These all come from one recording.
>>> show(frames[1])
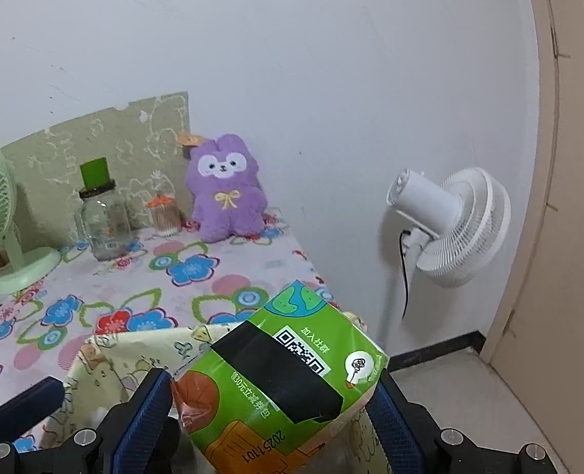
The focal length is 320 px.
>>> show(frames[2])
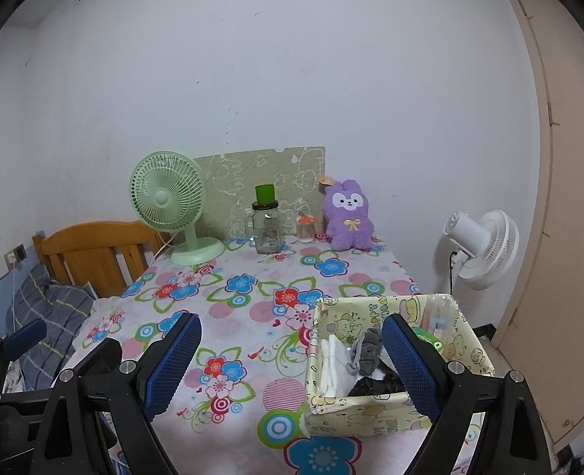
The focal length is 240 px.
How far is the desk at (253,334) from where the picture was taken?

Approximately 15.1 inches.

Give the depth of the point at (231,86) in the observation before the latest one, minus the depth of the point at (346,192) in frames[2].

-4.2 inches.

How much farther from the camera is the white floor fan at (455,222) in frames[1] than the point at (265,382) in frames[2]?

12.6 inches.

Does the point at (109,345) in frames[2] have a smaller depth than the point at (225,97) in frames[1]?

Yes.

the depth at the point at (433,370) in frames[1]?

Approximately 43.6 inches.

